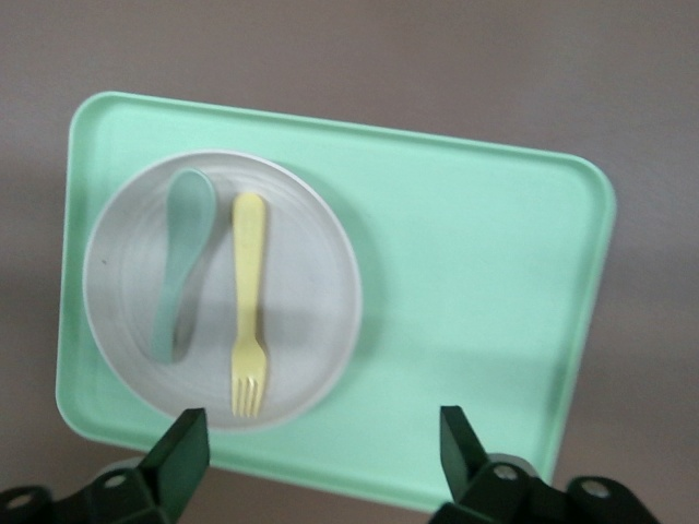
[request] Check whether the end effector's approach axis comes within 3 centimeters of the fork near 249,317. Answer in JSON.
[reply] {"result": false}
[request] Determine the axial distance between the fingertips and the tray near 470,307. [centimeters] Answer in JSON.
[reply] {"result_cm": 13.4}
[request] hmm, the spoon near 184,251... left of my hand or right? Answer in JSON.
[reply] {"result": "left"}
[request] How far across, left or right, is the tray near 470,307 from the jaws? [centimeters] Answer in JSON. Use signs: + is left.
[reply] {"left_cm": -9.5}
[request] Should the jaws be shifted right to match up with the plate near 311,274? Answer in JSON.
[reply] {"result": false}
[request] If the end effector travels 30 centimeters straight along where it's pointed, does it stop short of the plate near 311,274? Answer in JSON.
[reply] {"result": false}
